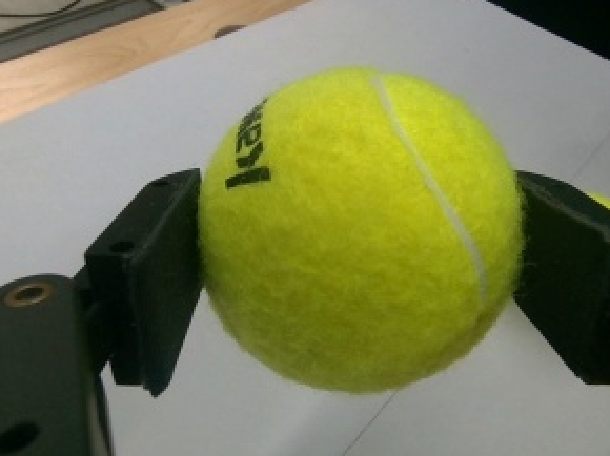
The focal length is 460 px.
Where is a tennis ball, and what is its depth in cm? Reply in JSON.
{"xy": [362, 209], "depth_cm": 7.7}
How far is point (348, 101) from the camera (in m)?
0.083
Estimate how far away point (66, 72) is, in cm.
38.0
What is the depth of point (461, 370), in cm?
23.3
